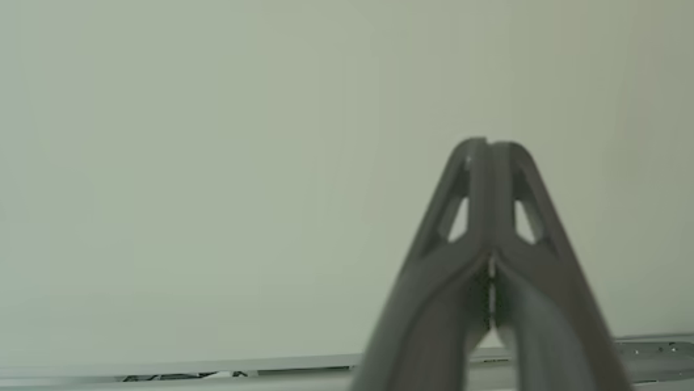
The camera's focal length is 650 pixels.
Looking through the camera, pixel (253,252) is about 33 in away.
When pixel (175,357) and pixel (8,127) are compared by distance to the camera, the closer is pixel (8,127).
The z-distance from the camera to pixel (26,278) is 35 in.
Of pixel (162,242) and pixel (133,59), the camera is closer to pixel (133,59).
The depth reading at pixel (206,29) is 26 in.
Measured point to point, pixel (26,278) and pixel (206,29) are 17 in apart.
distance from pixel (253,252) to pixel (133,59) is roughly 11 in
